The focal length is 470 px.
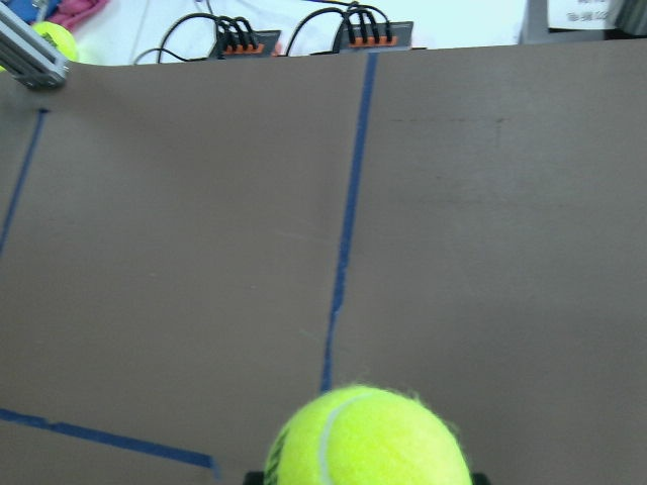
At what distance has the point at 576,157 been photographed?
381mm

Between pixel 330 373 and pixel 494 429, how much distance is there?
131 mm

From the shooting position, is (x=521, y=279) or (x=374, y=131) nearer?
(x=521, y=279)

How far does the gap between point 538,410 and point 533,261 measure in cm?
11.1

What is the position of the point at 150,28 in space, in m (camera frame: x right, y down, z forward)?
(-0.266, -0.324, 0.712)

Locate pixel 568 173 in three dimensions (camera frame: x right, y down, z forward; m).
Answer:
(0.198, -0.055, 0.379)

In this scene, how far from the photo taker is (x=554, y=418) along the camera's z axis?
33.3 cm

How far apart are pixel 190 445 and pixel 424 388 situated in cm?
20.4

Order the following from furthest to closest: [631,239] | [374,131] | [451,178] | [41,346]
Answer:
[41,346] → [374,131] → [451,178] → [631,239]

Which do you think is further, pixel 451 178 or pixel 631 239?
pixel 451 178

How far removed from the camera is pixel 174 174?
0.49 metres

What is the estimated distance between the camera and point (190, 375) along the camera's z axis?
418mm

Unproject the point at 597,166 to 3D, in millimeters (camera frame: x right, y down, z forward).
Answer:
(219, -60, 375)

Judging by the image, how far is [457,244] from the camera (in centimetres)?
38.7

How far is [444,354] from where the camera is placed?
0.37 metres

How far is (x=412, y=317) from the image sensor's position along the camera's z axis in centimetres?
38.0

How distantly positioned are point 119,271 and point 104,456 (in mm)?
171

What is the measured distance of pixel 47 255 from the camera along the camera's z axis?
50.1 centimetres

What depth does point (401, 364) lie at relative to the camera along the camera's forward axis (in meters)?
0.37

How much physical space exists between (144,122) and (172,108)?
36 millimetres

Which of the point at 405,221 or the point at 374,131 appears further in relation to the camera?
the point at 374,131

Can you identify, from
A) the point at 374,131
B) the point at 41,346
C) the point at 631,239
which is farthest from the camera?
the point at 41,346

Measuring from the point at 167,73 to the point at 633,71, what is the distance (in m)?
0.46
